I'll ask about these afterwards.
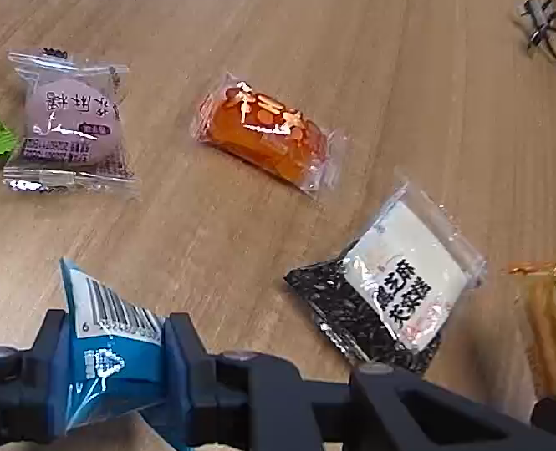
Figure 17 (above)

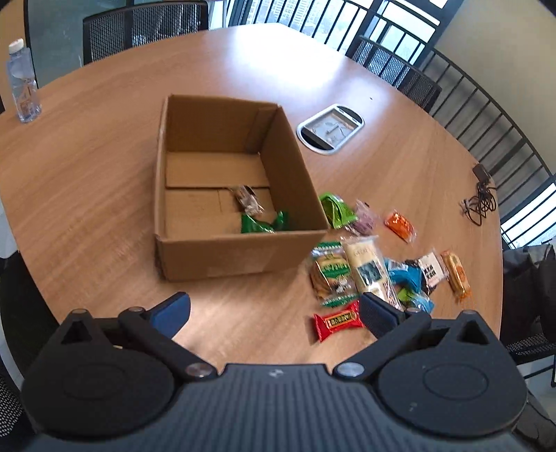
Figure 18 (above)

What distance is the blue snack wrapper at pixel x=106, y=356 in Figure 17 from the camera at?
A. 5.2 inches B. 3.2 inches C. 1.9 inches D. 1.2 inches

A

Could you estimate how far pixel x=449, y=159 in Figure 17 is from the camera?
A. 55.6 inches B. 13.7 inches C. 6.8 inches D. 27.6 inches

B

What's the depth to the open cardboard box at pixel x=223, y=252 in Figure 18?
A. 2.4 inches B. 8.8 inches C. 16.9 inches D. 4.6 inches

B

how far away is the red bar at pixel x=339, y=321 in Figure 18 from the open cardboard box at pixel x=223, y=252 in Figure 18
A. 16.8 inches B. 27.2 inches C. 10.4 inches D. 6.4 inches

D

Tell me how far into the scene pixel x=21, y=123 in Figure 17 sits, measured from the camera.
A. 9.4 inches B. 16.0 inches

A

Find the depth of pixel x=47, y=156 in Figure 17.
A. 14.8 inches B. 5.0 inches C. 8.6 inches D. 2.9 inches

C

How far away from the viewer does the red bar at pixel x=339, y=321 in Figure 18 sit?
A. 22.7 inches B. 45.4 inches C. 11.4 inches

C

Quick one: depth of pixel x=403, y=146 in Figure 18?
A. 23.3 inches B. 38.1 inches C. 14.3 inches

A

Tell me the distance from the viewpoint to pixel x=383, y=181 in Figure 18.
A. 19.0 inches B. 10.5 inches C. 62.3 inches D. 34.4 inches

A

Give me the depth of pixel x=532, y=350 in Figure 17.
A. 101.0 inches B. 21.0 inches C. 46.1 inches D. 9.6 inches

D

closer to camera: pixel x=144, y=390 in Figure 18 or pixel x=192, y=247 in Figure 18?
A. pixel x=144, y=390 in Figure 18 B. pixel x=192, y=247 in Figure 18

A

